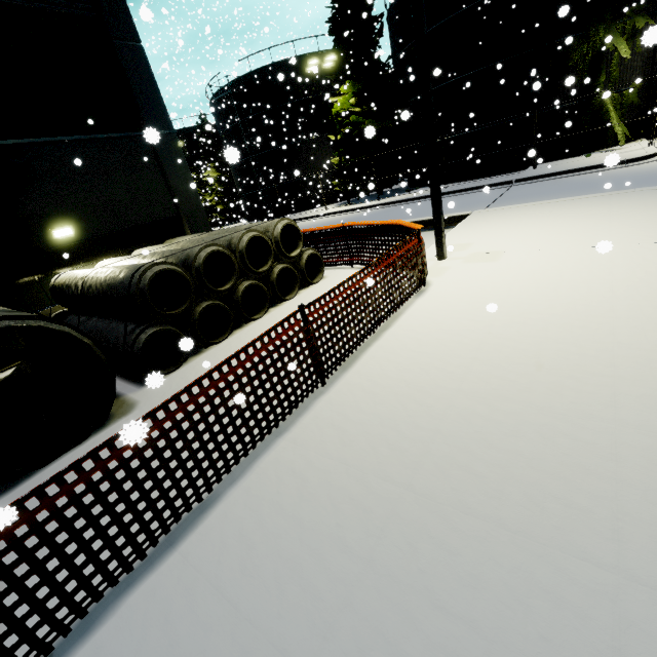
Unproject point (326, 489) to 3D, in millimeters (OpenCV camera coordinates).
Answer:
(-13, 1342, 2744)

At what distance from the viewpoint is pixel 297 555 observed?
2.31 metres

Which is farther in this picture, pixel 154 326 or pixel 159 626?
pixel 154 326

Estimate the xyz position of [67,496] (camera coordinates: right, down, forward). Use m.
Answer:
(-1.68, 1.08, 2.11)

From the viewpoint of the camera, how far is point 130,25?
1003 cm

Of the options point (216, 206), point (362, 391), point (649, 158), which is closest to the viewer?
point (362, 391)

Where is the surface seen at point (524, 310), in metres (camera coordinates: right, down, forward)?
(2.76, -0.25, 4.63)

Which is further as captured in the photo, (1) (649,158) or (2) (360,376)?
(1) (649,158)

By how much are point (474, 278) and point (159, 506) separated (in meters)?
5.87

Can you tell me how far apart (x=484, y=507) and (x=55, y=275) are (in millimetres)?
11049

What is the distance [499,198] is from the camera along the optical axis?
14492 millimetres

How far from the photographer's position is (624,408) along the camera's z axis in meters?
2.77

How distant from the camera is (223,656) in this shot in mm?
1894

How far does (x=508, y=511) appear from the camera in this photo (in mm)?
2240

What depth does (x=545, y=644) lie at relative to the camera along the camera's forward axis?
1.63m

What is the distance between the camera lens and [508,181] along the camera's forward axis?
17.0 metres

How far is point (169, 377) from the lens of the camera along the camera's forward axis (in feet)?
19.0

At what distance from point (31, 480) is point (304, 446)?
3590mm

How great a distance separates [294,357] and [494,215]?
982cm

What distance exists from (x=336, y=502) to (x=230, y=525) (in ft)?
2.88

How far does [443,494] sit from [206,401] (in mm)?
2043

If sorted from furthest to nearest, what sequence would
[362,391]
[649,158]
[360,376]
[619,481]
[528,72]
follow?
[528,72]
[649,158]
[360,376]
[362,391]
[619,481]

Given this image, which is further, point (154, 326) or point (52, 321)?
point (154, 326)
